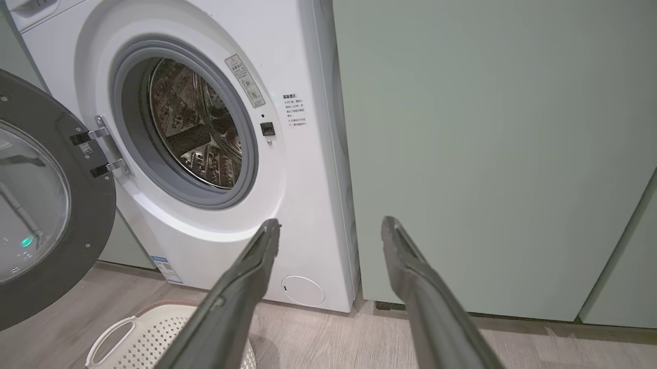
Input: Checking: how far is the surface at column 595, row 144 from my camera right now?
Output: about 307 mm
Input: depth of the surface at column 263, row 327
Output: about 632 mm
Input: Compare the depth of the surface at column 360, row 188 and the surface at column 363, row 75. Which is farther?
Output: the surface at column 360, row 188
Input: State how much farther from the camera the surface at column 102, row 312 is than the surface at column 603, row 162.
Output: about 444 mm
Input: The surface at column 541, row 82 — depth?
Output: about 291 mm
Input: What's the length of the vector from the surface at column 363, row 75 to the surface at column 541, row 82?
Output: about 217 mm
